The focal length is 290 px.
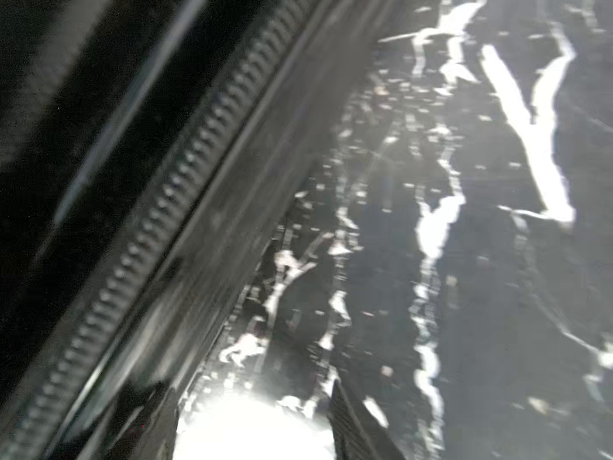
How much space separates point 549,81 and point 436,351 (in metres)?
0.121

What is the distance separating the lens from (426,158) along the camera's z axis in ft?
0.486

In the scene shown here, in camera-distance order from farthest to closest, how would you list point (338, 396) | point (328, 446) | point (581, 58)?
point (581, 58), point (328, 446), point (338, 396)

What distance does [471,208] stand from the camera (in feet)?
0.470

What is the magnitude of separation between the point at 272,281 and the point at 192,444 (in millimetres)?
81

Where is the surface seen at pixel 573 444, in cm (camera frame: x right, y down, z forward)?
(9.6, 7.4, 12.7)

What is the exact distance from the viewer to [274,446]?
0.130 meters

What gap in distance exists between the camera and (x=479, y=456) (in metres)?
0.127

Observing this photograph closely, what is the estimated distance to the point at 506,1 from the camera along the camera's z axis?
0.158 m

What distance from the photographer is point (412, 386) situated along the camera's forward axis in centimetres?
13.2

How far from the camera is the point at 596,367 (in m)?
0.131

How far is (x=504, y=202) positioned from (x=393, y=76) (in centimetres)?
7.4

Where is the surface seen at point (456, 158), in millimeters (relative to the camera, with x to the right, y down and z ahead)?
(66, -30, 147)

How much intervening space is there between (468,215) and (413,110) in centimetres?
5.2

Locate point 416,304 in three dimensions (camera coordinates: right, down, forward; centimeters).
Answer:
(4.6, 3.0, 13.7)

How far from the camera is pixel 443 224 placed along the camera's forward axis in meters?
0.143

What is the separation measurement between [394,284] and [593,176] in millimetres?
88

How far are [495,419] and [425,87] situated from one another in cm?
13.6

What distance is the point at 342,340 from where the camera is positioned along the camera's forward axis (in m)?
0.136

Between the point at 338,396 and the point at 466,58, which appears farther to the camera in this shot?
the point at 466,58

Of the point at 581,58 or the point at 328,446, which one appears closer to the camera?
the point at 328,446

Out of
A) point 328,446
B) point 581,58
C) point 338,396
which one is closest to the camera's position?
point 338,396

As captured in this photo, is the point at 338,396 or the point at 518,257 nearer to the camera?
the point at 338,396
